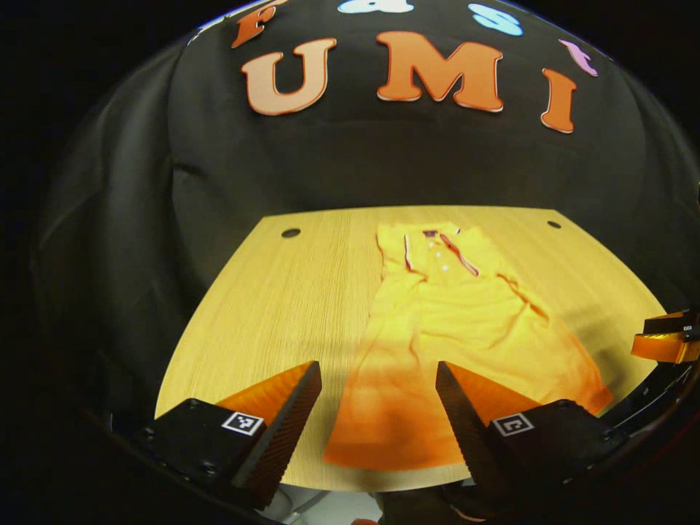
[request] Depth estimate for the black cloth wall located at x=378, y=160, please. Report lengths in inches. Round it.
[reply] Around 24 in.
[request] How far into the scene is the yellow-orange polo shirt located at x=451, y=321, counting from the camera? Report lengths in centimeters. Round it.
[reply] Close to 31 cm.
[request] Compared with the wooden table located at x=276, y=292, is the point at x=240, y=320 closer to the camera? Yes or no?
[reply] yes
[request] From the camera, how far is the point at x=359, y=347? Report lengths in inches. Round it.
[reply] I'd estimate 12 in.
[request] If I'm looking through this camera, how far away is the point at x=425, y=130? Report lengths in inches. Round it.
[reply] I'd say 21 in.
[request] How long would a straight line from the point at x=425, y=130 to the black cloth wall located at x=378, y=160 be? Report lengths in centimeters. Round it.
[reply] Best guess: 17 cm.
